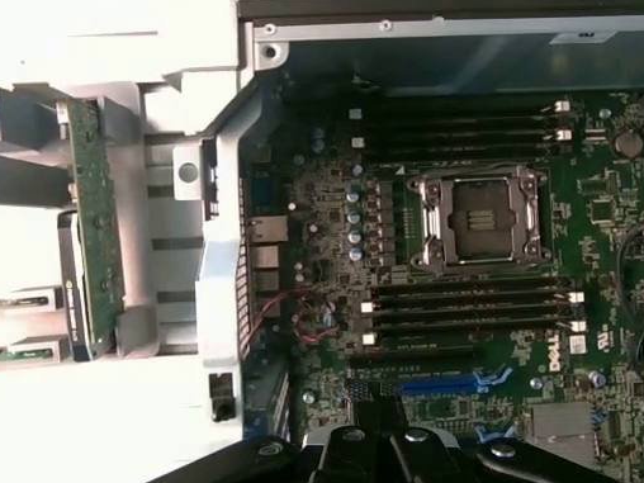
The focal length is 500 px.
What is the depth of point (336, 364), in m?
0.359
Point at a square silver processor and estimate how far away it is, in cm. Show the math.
Location: (479, 212)
Opposite edges: (423, 222), (538, 216)
Apparent size = √((538 - 423)² + (222 - 216)²) = 115 px
True size ≈ 8.4 cm
Depth = focal length · true size / apparent size = 500 · 8.4 / 115 = 36.5 cm
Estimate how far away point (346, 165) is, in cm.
36.2
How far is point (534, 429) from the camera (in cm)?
35.7
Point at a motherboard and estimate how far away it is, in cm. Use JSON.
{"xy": [434, 237], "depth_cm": 35.8}
